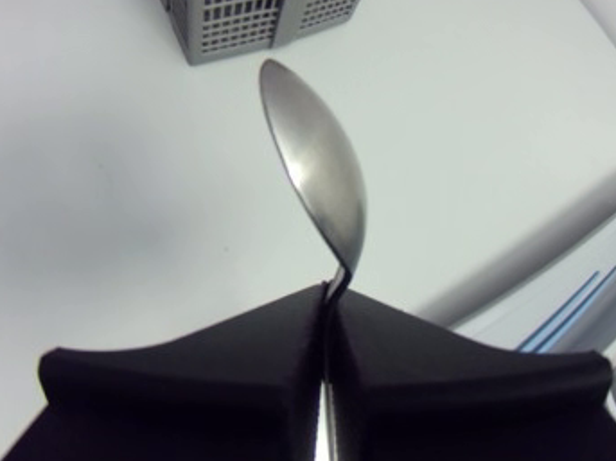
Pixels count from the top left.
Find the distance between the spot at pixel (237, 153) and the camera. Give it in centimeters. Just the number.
26.5

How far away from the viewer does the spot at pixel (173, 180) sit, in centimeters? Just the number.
25.1

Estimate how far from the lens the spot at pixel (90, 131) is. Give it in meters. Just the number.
0.245

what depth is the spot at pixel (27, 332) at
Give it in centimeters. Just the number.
20.6

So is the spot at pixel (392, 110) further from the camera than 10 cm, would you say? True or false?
True

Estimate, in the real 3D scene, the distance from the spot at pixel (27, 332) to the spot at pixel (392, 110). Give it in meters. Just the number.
0.304

